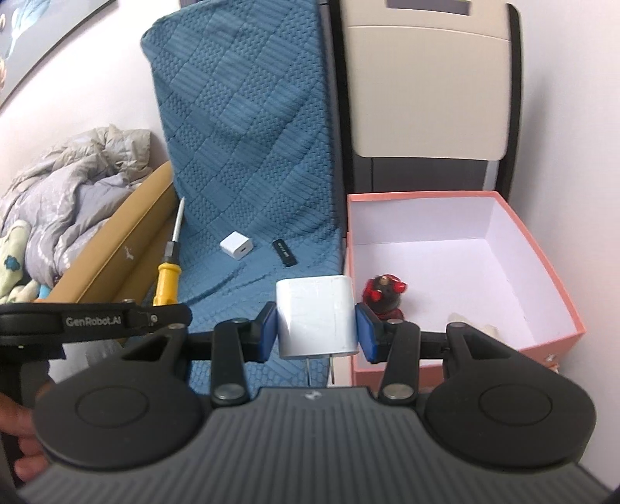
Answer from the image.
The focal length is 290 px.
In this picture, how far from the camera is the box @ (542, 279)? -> Maybe 34cm.
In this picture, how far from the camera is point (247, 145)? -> Maybe 48cm.
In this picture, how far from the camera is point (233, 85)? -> Maybe 42cm.
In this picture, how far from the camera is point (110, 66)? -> Maybe 66cm.
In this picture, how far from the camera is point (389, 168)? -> Maybe 51cm.
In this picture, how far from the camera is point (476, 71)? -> Maybe 38cm.
